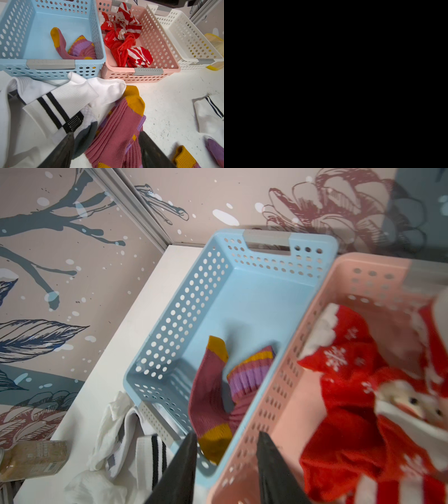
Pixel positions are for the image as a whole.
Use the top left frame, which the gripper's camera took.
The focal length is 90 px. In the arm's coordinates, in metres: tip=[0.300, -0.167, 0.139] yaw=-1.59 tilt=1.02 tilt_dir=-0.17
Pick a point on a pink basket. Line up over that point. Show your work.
Pink basket: at (117, 70)
Where the gripper would land: (92, 138)
Gap right in the picture ≈ 0.039 m
Gap up in the picture ≈ 0.117 m
Picture right, in the arm's axes = (cos(yaw), sin(yaw)) = (cos(-1.59), sin(-1.59)) = (-0.019, -1.000)
Picture up, in the arm's axes = (-sin(yaw), cos(yaw)) = (1.000, -0.019)
Move = gap right × picture right + gap up × picture up = 0.039 × (-0.019, -1.000) + 0.117 × (1.000, -0.019) = (0.116, -0.041) m
New position = tip + move = (0.300, -0.167) + (0.116, -0.041) = (0.416, -0.208) m
Distance to move = √(0.116² + (-0.041)²) = 0.123 m
Lined up before the move (within 0.02 m)? 0.123 ≥ 0.02, so no
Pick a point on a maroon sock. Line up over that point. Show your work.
Maroon sock: at (117, 127)
Where the gripper would land: (92, 138)
Gap right in the picture ≈ 0.055 m
Gap up in the picture ≈ 0.020 m
Picture right, in the arm's axes = (cos(yaw), sin(yaw)) = (cos(-1.59), sin(-1.59)) = (-0.019, -1.000)
Picture up, in the arm's axes = (-sin(yaw), cos(yaw)) = (1.000, -0.019)
Move = gap right × picture right + gap up × picture up = 0.055 × (-0.019, -1.000) + 0.020 × (1.000, -0.019) = (0.019, -0.055) m
New position = tip + move = (0.300, -0.167) + (0.019, -0.055) = (0.319, -0.222) m
Distance to move = √(0.019² + (-0.055)²) = 0.058 m
Lined up before the move (within 0.02 m)? 0.058 ≥ 0.02, so no
